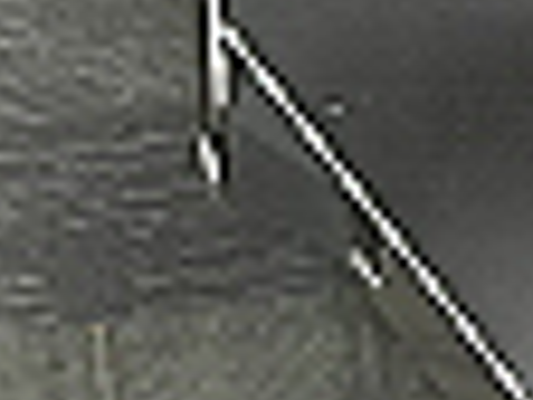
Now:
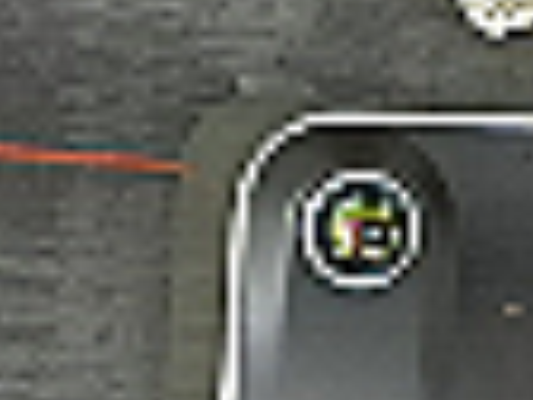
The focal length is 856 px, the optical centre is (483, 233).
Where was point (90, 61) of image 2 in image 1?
out of view
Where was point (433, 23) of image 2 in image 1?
out of view
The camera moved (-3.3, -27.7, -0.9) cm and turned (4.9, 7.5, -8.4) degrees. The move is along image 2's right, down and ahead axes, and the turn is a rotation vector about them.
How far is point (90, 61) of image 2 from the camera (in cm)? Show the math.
Same point in image 1: out of view, so can't triangulate
Depth by eye ≈ 59.5 cm
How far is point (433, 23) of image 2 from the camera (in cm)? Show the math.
Same point in image 1: out of view, so can't triangulate
Depth by eye ≈ 68.2 cm
